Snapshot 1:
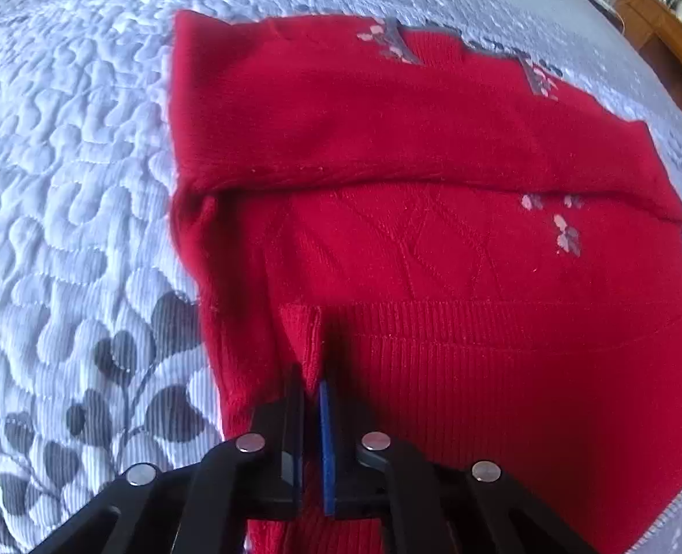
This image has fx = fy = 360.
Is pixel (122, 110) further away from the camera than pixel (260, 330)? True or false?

true

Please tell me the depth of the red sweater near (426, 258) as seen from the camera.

~15.5 centimetres

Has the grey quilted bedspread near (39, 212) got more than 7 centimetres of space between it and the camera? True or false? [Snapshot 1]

true

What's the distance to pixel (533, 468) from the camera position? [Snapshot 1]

~12.1 centimetres

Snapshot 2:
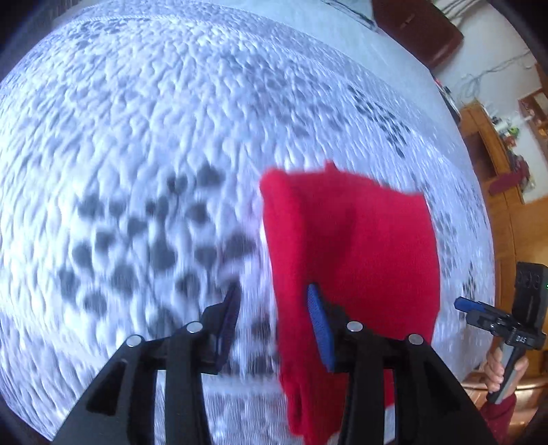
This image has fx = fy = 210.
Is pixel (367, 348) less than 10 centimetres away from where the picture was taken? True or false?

true

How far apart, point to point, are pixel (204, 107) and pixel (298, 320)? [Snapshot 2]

~22.2 centimetres

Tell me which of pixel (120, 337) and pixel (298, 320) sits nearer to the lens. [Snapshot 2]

pixel (120, 337)

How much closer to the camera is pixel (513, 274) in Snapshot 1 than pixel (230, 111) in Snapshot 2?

3.3 centimetres

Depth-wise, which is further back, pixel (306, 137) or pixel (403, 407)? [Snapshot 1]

pixel (306, 137)

